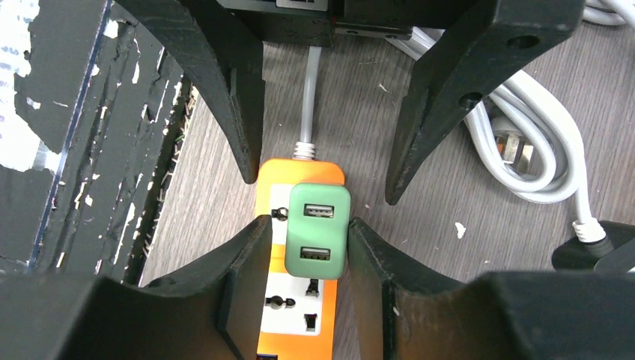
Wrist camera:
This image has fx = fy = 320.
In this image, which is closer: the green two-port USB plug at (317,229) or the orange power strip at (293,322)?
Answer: green two-port USB plug
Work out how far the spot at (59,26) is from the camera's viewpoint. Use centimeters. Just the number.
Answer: 20.8
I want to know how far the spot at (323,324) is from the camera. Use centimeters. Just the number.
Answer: 17.9
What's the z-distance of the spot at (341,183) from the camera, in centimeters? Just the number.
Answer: 17.9
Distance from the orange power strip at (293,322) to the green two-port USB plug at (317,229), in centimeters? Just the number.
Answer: 7.5
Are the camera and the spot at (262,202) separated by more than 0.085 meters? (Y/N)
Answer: Y
